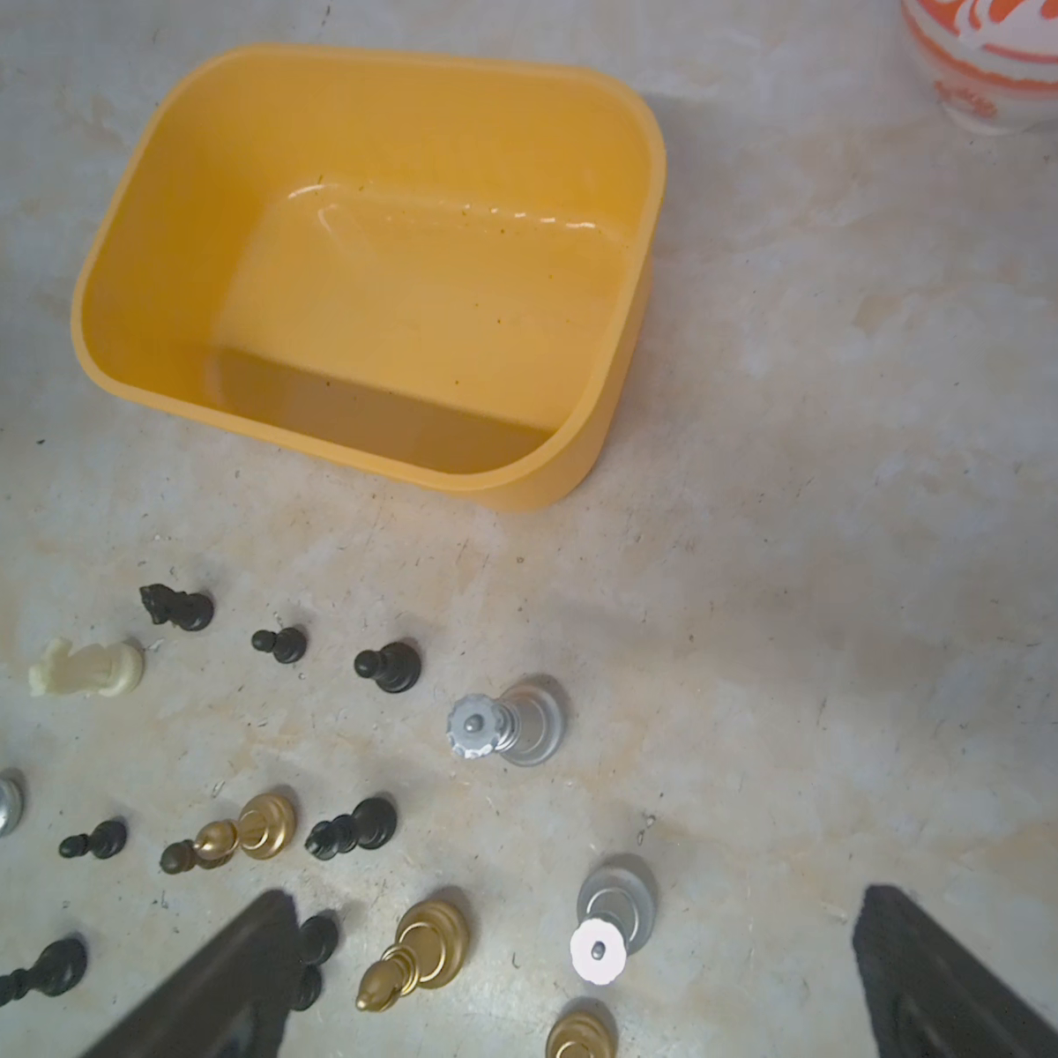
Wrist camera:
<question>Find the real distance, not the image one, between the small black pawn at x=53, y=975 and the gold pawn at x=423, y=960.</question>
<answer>About 18.0cm.</answer>
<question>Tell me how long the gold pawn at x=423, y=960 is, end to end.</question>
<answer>Probably 4.2cm.</answer>
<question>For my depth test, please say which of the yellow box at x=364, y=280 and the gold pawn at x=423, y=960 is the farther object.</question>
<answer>The yellow box, I'd say.</answer>
